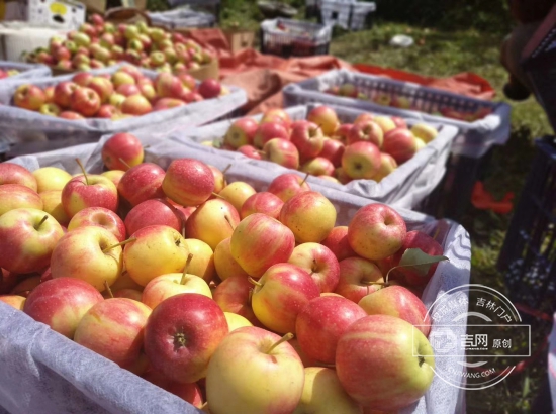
**Question:** depth check: the fruit crate stack seen at (334, 148) beyond point (482, 217)?
**Answer:** Nope.

**Question:** Can you see whether the pile of apple seen at (330, 142) or point (311, 349) is farther from the camera?
**Answer:** The pile of apple seen at (330, 142).

**Question:** how about point (458, 330), is it farther than 380 mm from the camera
**Answer:** Yep.

**Question:** Checking: how far is point (171, 184) from my camera right now?
**Answer:** 881 mm.

**Question:** The fruit crate stack seen at (334, 148) from the pile of apple seen at (330, 142), distance?
**Answer:** 15 mm.

